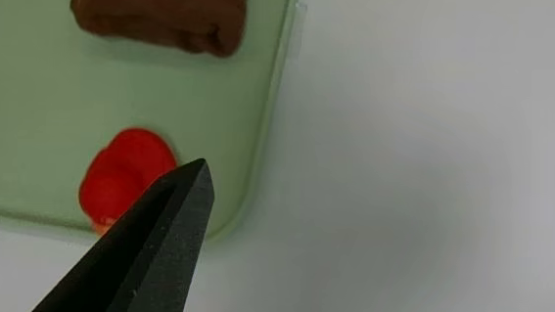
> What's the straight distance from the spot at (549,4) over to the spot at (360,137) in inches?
4.7 in
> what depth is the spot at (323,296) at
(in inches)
11.7 in
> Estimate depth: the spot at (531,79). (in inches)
12.0 in
